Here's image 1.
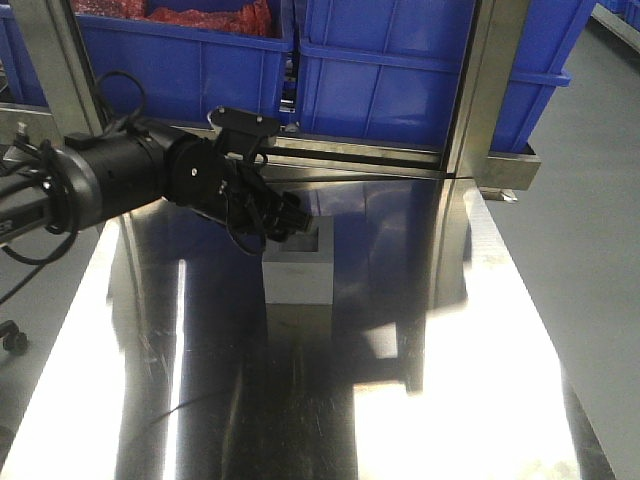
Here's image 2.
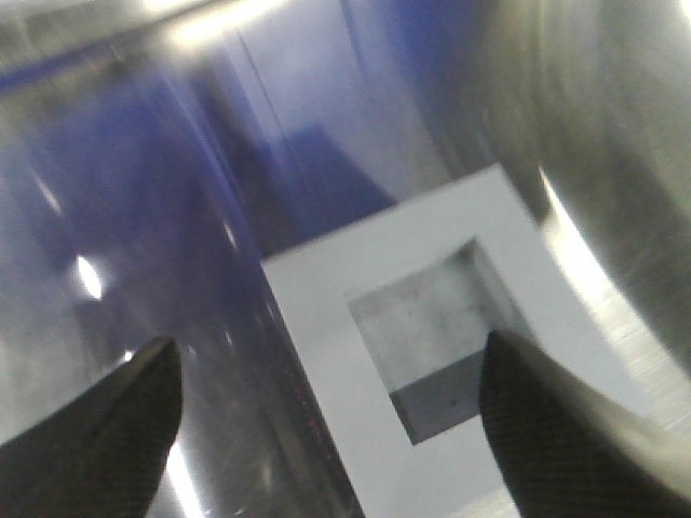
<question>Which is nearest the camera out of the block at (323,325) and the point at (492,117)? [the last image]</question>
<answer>The block at (323,325).</answer>
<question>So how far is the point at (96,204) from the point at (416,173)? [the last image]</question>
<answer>Approx. 153 mm.</answer>
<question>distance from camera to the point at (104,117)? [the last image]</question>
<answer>Approx. 267 mm.</answer>
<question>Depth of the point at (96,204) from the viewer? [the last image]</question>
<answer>Approx. 253 mm.</answer>
